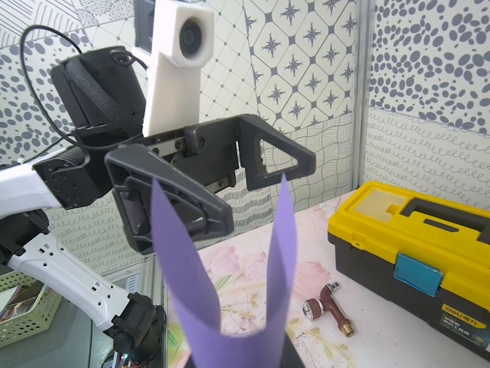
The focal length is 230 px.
Q1. Would moving the gripper 12 centimetres in its pointing direction leave it still before the yellow toolbox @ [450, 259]?
(A) Yes (B) No
A1. A

Q2. Euclidean distance, fingertips → the paper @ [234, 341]?
(A) 5.4 centimetres (B) 11.8 centimetres (C) 2.5 centimetres (D) 1.1 centimetres
A2. A

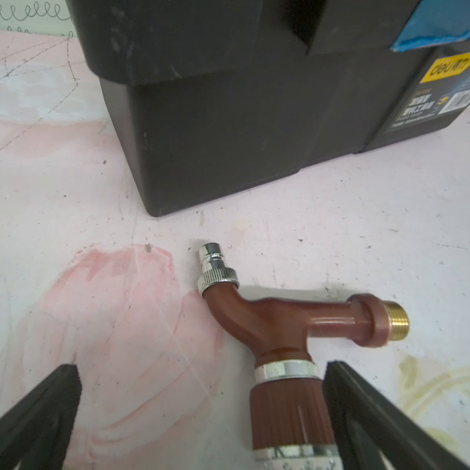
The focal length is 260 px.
Q3. Would moving the gripper 6 centimetres in its pointing direction leave it still before the brown hose fitting @ [278, 321]?
(A) Yes (B) No
A3. B

